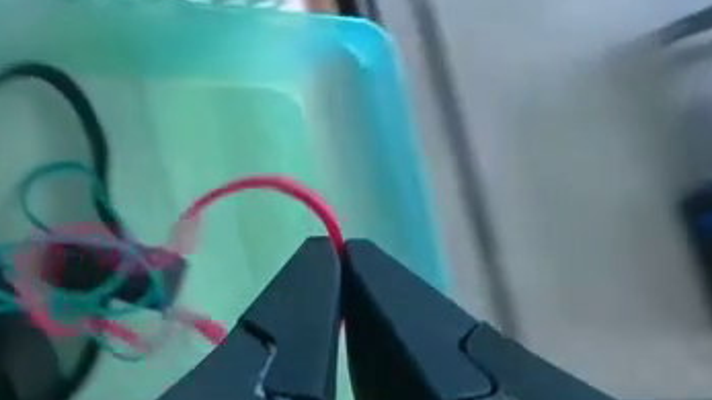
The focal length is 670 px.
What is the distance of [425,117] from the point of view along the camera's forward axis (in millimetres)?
1767

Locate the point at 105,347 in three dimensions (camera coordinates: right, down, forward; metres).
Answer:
(-0.098, 0.058, 0.256)

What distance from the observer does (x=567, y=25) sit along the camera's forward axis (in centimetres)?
235.1

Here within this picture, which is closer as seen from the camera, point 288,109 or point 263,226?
point 263,226

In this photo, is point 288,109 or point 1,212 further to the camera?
point 288,109

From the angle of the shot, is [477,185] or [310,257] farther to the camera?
[477,185]

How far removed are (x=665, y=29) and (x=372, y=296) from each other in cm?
310.2

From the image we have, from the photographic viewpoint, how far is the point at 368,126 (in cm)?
34.3

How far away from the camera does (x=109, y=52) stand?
270 millimetres

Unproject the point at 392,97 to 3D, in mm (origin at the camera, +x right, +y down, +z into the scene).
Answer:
(17, -50, 326)

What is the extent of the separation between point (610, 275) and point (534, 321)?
412 millimetres

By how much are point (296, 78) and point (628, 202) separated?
7.017 ft

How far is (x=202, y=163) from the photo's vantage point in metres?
0.315

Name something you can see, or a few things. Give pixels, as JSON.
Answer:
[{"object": "thin red rubber band", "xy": [267, 181]}]

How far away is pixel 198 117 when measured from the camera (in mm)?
319

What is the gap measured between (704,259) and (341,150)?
2408 mm

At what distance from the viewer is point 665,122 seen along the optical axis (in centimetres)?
260.3

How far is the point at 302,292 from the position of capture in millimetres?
84
